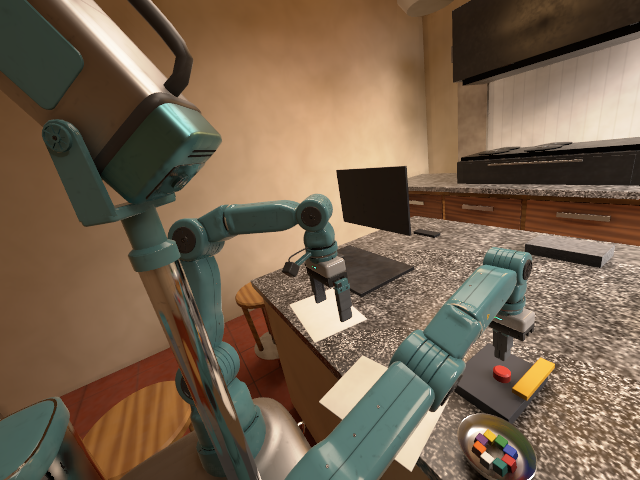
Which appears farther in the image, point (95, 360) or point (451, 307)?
point (95, 360)

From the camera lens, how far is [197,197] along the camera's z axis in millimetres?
2473

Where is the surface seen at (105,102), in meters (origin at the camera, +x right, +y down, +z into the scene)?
(-0.207, -0.133, 0.257)

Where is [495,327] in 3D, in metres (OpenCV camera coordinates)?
(0.385, 0.192, 0.583)

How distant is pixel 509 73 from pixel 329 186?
78.08 inches

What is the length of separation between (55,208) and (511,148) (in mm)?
4003

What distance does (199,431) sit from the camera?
0.581 meters

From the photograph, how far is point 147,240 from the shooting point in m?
0.338

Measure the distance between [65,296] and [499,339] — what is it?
287.0 centimetres

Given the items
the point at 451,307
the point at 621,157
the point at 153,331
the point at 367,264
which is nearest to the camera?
the point at 451,307

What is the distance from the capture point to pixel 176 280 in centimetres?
36.3

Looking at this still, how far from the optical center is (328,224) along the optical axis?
1.841 feet

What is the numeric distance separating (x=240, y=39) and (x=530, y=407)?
3.095 m

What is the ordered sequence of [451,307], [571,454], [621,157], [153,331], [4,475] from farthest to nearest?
1. [153,331]
2. [621,157]
3. [571,454]
4. [451,307]
5. [4,475]

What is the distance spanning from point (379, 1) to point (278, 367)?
13.232ft

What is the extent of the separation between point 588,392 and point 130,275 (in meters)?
2.836

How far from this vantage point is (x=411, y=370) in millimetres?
406

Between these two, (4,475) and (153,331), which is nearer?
(4,475)

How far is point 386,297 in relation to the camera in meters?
1.117

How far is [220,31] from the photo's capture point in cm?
232.3

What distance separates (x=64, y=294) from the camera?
82.94 inches

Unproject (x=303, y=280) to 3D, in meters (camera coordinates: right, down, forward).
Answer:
(-0.087, 0.213, 1.400)

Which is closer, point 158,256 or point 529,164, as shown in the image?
point 158,256
